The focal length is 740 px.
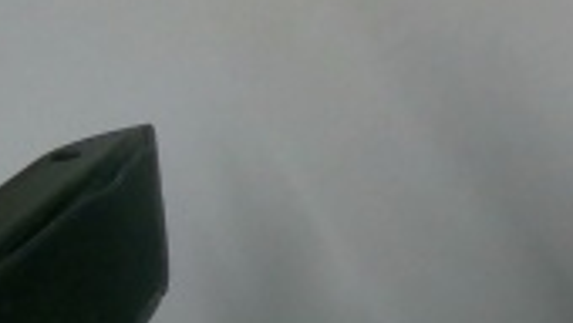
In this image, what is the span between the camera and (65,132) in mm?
158

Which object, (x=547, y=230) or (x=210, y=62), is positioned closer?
(x=547, y=230)

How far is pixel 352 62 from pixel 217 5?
0.109ft

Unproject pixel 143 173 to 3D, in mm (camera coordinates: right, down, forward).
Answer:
(-16, 1, 89)

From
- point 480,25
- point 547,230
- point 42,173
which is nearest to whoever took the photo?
point 42,173

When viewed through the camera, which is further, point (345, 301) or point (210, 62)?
point (210, 62)

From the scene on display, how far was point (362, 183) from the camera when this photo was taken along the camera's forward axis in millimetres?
144

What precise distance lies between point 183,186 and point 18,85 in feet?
0.140

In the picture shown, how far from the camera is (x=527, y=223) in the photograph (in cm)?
13.6

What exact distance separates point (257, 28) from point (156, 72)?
2.3 centimetres

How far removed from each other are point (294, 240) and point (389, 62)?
43 millimetres

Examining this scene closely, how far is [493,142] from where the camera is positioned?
0.144m

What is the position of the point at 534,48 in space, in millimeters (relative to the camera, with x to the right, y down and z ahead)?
(53, -24, 151)

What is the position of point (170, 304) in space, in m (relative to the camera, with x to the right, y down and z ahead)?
(-0.020, 0.025, 0.141)

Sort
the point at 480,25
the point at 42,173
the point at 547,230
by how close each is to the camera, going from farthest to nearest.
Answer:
the point at 480,25
the point at 547,230
the point at 42,173

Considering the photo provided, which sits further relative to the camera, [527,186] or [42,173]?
[527,186]

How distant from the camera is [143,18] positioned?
0.167 m

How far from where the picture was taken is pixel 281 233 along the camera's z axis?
143 millimetres

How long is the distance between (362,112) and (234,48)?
32 millimetres

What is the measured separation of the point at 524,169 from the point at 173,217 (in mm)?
68

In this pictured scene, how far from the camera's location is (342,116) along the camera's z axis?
15.1 cm

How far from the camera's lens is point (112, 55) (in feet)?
0.539

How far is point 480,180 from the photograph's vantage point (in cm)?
14.1
